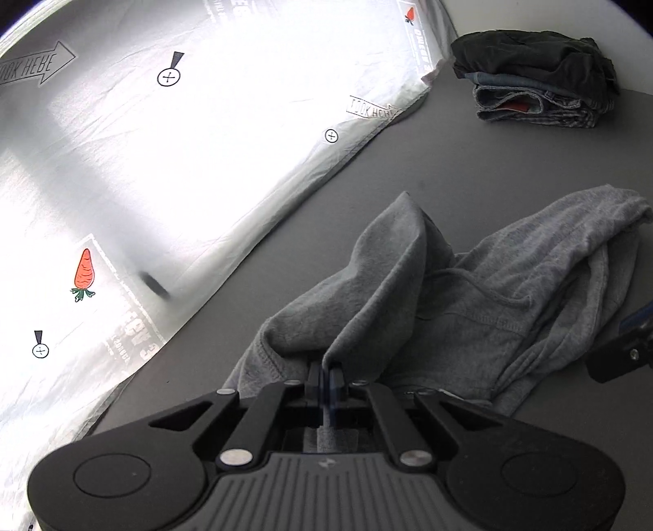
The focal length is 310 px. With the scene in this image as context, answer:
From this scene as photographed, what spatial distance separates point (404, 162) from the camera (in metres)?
0.418

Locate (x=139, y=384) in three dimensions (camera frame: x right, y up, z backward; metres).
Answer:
(-0.260, -0.122, -0.359)

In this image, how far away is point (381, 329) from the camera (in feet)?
0.510

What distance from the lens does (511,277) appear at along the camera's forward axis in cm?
16.8

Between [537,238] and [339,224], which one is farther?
[339,224]

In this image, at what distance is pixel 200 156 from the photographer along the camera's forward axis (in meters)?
0.350

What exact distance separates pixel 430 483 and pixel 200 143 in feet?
1.379

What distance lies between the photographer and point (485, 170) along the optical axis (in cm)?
32.0

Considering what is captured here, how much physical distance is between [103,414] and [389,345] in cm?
45.7

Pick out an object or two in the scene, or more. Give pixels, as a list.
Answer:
- hoodie (408, 310)

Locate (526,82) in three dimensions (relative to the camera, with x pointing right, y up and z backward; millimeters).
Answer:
(293, 314, -288)

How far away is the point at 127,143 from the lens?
0.274 meters

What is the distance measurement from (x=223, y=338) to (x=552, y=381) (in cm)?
32.1

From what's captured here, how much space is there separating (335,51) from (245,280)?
440 millimetres

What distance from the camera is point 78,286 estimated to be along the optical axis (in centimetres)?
30.2

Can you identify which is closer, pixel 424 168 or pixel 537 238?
pixel 537 238

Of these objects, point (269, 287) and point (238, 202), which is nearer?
point (269, 287)

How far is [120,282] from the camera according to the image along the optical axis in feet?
1.140
